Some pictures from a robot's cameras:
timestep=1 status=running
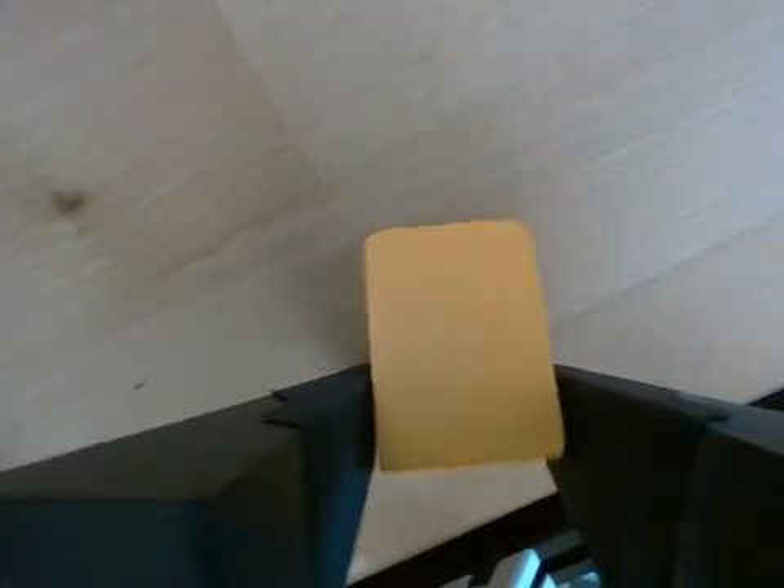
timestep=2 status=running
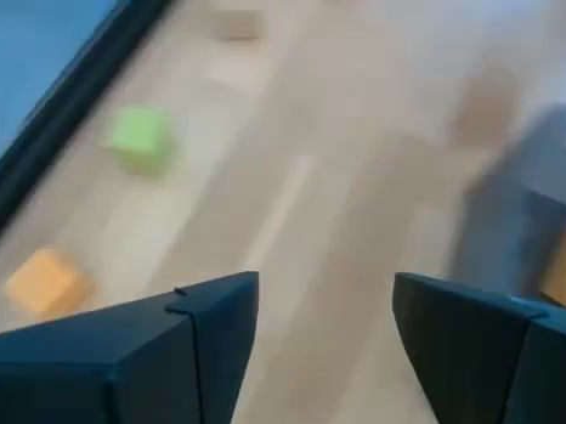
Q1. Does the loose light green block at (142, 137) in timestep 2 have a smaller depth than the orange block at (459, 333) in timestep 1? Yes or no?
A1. No

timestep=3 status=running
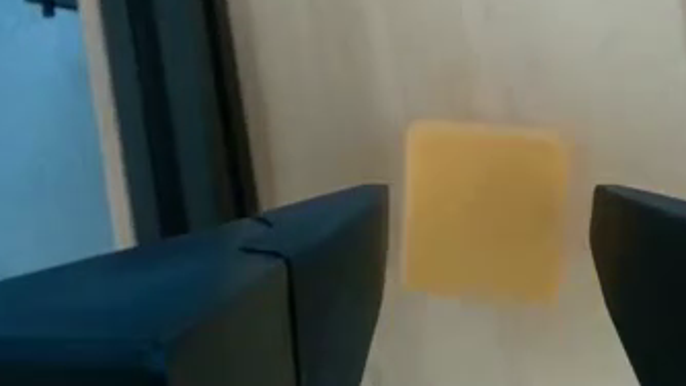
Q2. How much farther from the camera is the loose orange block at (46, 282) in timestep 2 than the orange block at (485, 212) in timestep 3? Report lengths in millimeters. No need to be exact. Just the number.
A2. 100

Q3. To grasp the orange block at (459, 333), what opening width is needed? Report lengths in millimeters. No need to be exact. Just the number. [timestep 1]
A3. 30

